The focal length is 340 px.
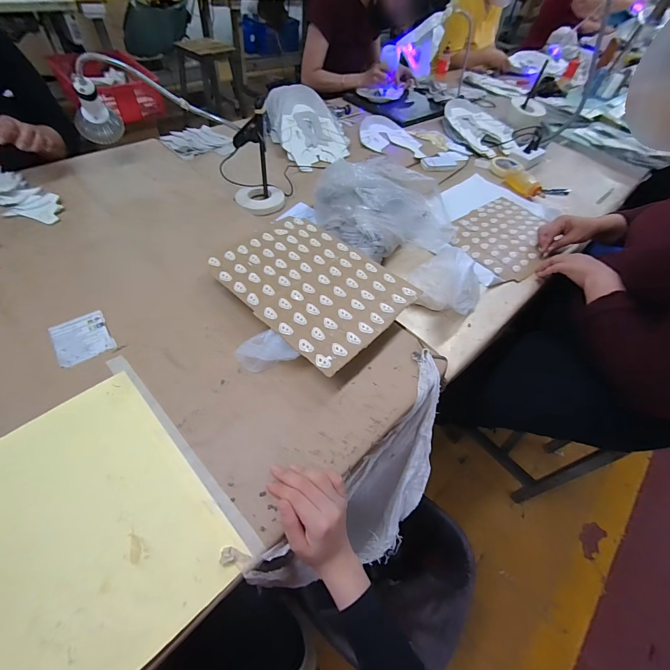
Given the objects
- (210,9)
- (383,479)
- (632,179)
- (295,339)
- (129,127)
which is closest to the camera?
(295,339)

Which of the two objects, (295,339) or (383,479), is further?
(383,479)

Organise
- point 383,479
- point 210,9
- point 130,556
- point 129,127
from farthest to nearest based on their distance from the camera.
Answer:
1. point 210,9
2. point 129,127
3. point 383,479
4. point 130,556

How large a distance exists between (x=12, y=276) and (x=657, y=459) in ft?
6.275

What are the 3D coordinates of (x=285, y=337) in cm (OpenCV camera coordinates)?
(-7.3, 0.4, 49.2)

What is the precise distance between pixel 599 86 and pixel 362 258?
63.63 inches

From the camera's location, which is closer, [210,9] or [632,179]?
[632,179]

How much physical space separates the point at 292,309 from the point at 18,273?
0.452 metres

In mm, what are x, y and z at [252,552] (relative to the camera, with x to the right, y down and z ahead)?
(-89, 234, 361)

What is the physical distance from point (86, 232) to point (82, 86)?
0.847 feet

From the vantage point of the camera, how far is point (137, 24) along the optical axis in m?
1.782

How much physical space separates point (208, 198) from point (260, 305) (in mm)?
383

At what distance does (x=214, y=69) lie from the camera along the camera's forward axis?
2.129 metres

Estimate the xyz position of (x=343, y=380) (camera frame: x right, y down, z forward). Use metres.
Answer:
(0.013, 0.068, 0.501)

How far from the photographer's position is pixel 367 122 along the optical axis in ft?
3.600

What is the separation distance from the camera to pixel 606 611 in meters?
0.957

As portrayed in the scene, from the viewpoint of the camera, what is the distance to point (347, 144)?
0.994m

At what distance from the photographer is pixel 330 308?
0.531 metres

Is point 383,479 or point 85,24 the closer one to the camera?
point 383,479

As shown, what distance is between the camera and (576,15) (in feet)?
5.461

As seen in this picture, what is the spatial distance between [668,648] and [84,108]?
191.4cm

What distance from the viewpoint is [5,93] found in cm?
71.4

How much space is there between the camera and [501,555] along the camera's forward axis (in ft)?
3.315
